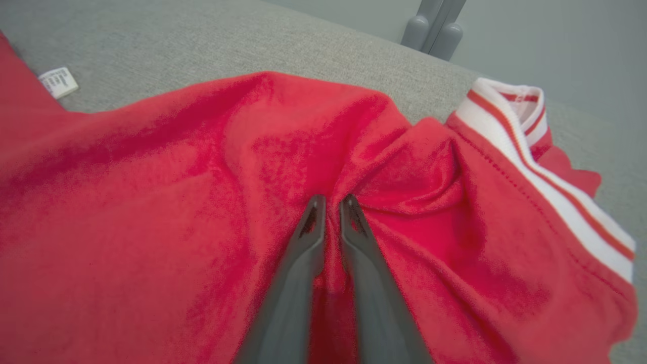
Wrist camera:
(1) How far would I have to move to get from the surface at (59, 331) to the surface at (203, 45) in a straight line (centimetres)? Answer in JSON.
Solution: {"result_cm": 17.3}
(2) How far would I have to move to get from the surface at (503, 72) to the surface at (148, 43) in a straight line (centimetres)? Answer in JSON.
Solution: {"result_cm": 51.6}
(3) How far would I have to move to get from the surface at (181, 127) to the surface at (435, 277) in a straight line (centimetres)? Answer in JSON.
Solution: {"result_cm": 13.3}
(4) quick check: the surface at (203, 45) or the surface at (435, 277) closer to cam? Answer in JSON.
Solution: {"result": "surface at (435, 277)"}
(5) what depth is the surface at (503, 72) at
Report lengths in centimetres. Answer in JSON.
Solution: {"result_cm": 42.5}
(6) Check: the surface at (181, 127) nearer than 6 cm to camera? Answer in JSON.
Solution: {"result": false}
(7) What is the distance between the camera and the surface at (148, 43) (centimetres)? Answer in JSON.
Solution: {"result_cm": 16.9}
